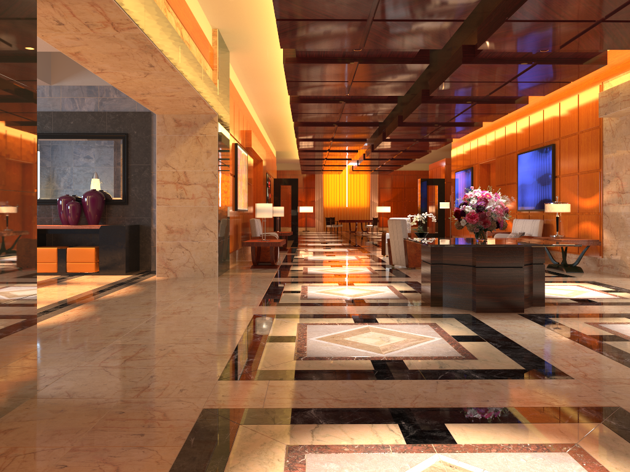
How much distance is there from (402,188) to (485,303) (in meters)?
28.1

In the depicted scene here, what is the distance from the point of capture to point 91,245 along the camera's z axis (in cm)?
1017

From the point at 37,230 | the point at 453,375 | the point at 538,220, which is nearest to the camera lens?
the point at 453,375

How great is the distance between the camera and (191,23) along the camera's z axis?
24.4ft

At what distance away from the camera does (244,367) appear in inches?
149

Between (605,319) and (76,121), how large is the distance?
9170 millimetres

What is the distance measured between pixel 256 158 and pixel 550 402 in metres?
13.9

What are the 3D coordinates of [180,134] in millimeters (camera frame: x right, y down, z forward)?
(-2256, -1332, 9148)

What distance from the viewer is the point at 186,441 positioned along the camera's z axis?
8.36 ft

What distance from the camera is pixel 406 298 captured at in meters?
6.82

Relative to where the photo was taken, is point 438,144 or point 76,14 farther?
point 438,144

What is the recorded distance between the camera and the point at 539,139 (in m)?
12.6

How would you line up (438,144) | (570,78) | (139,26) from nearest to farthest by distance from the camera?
(139,26), (570,78), (438,144)

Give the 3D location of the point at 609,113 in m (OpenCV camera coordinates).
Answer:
(4.92, -1.69, 9.10)

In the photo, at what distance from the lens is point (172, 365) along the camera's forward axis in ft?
12.5

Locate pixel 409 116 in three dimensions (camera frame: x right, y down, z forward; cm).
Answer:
(214, -222, 1237)

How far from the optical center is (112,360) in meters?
3.96

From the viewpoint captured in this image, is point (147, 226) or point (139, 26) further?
point (147, 226)

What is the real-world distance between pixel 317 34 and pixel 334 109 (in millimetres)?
4793

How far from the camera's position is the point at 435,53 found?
1049 cm

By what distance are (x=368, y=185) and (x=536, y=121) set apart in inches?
819

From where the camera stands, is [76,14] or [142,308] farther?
[142,308]

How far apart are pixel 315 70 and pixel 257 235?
176 inches
